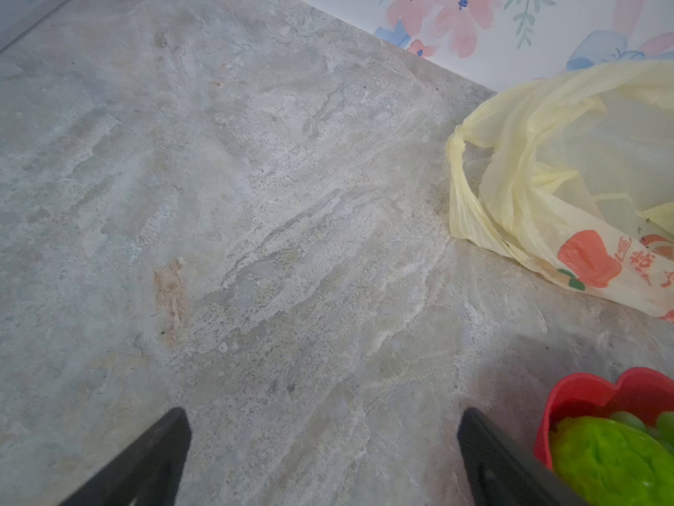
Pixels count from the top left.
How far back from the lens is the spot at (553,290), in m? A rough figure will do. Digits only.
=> 0.29
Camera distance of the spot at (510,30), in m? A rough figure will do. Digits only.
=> 0.40
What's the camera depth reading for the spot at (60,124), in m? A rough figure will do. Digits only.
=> 0.21
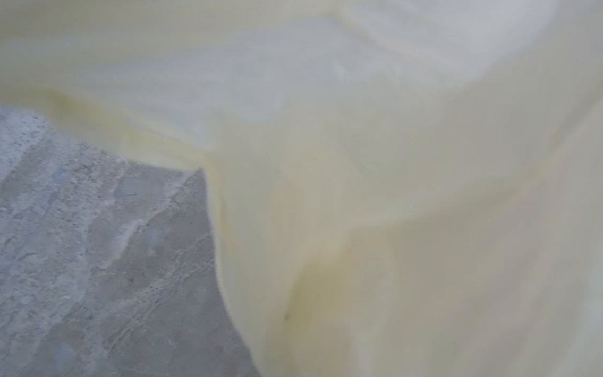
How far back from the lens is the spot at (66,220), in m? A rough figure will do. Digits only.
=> 0.19
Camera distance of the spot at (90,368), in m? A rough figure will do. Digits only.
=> 0.17
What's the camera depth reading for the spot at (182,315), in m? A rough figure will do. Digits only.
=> 0.18
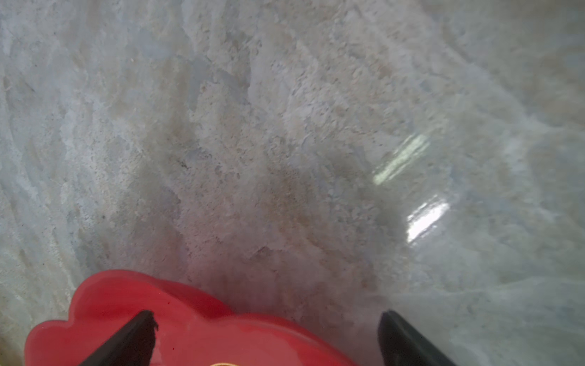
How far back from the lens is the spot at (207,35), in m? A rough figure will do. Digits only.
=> 0.12
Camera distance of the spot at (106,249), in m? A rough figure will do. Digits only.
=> 0.16
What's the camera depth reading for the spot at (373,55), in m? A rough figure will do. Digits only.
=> 0.11
